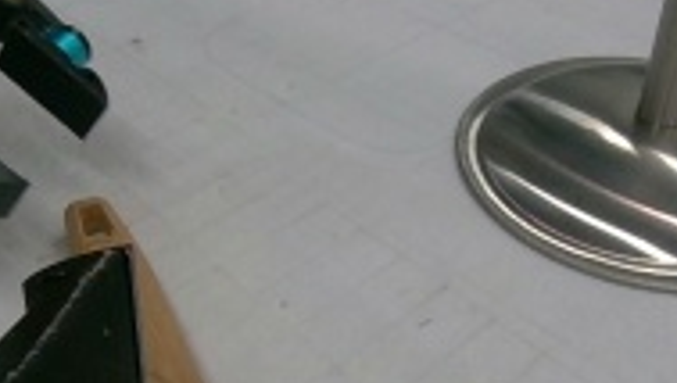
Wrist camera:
What's the distance from my viewpoint to the spot at pixel (48, 148) in metres? Tell me briefly.
Approximately 0.320 meters.

What's the camera depth reading for the spot at pixel (557, 205) in metres? Tell me briefly.
Close to 0.274 meters.

Tell me how far into the scene the spot at pixel (614, 76) sits, measured from the camera. (in metres) Tell me briefly.
About 0.342 meters from the camera.

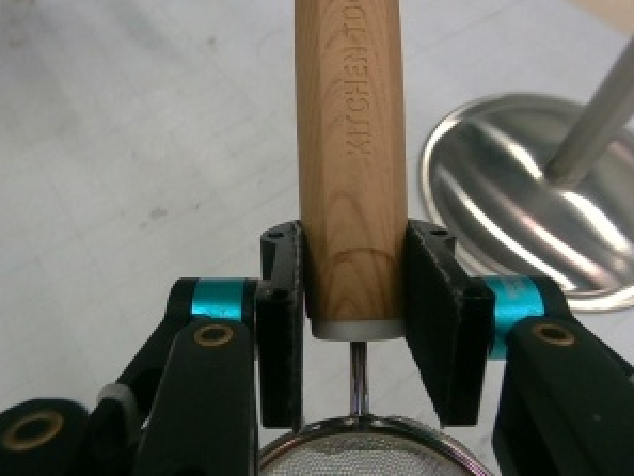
What's the distance from my viewpoint to the spot at pixel (65, 37) in metres? Tell me briefly.
Approximately 0.328 meters.

What's the camera depth reading for the spot at pixel (590, 133) in metres? Tell me briefly.
Close to 0.220 meters.

Tell me how far into the scene the spot at pixel (120, 154) sits, measured from the camera. (in metres) Tell me briefly.
About 0.274 meters from the camera.

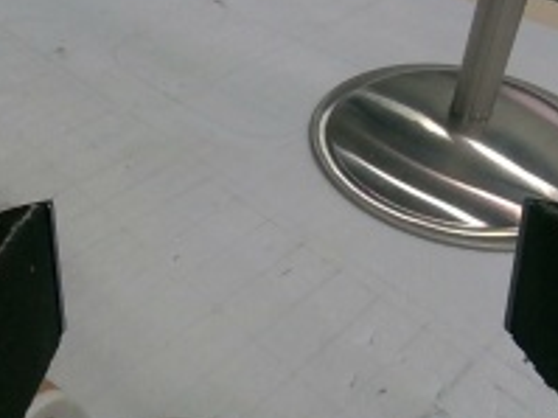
What's the distance from my viewpoint to the spot at pixel (178, 225) in metres? Tell me briefly.
Approximately 0.260 meters.

What's the camera depth reading for the spot at pixel (321, 360) in metres? Tell me briefly.
Close to 0.214 meters.

Tell me how far into the scene the spot at pixel (242, 141) sits, measured from the camera. (in metres) Tell me briefly.
About 0.308 meters from the camera.

